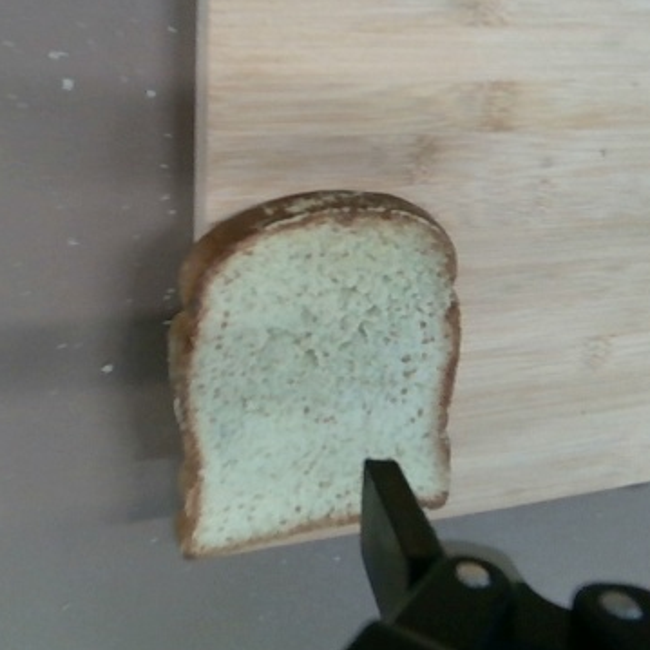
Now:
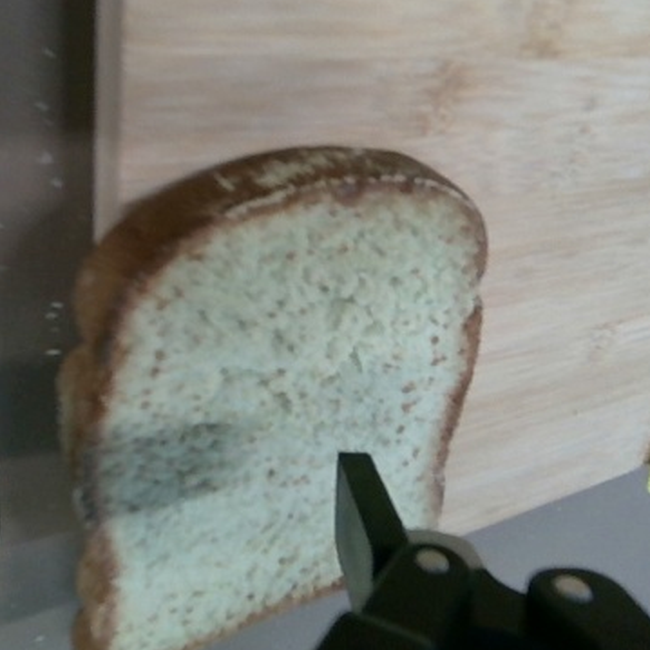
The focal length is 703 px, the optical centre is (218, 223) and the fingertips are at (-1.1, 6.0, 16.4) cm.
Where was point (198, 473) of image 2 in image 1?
[255, 401]
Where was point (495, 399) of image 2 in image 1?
[500, 389]
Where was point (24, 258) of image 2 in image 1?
[151, 258]
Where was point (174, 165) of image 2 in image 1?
[240, 201]
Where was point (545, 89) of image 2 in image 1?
[505, 152]
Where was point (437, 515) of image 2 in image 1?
[446, 469]
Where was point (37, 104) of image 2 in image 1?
[161, 165]
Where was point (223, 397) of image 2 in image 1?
[269, 348]
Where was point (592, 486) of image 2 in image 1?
[618, 487]
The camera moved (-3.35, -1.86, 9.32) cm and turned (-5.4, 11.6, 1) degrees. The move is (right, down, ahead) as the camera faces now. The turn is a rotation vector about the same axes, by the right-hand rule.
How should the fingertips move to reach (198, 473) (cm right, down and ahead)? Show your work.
Same point in image 1: (255, 401)
Lens distortion: small
Corrected for the turn = (255, 401) rotated by (5.4, -11.6, -1) degrees = (115, 334)
Disparity in y = 334 − 473 = -139 px
Pixels from centre = 334 − 223 = 111 px
Depth = (focal length × move down − pixels from centre × move ahead) ÷ disparity = (703 × (-1.86) − 111 × 9.32) ÷ (-139) = (-1307.58 − 1034.52) ÷ (-139) = -2342.1 ÷ (-139) = 16.8 cm
Right of the camera = (x − centre x) × depth ÷ focal length = (198 − 218) × 16.8 ÷ 703 = -0.5 cm
Down from the camera = (y − centre y) × depth ÷ focal length = (473 − 223) × 16.8 ÷ 703 = 6.0 cm
From the fingertips = (right, down, depth) − fingertips = (-0.5, 6.0, 16.8) − (-1.1, 6.0, 16.4) = (0.6, 0.0, 0.4) cm
Would the fingertips close on that exact spot? yes
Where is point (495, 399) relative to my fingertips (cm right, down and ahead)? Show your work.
Same point in image 1: (500, 389)
Lens distortion: small
Corrected for the turn = (500, 389) rotated by (5.4, -11.6, -1) degrees = (344, 309)
Disparity in x = 344 − 495 = -151 px
Pixels from centre = 344 − 218 = 126 px
Depth = (focal length × move right − pixels from centre × move ahead) ÷ disparity = (703 × (-3.35) − 126 × 9.32) ÷ (-151) = (-2355.05 − 1174.32) ÷ (-151) = -3529.37 ÷ (-151) = 23.4 cm
Right of the camera = (x − centre x) × depth ÷ focal length = (495 − 218) × 23.4 ÷ 703 = 9.2 cm
Down from the camera = (y − centre y) × depth ÷ focal length = (399 − 223) × 23.4 ÷ 703 = 5.9 cm
From the fingertips = (right, down, depth) − fingertips = (9.2, 5.9, 23.4) − (-1.1, 6.0, 16.4) = (10.3, -0.1, 7.0) cm
Would the fingertips close on that exact spot? no
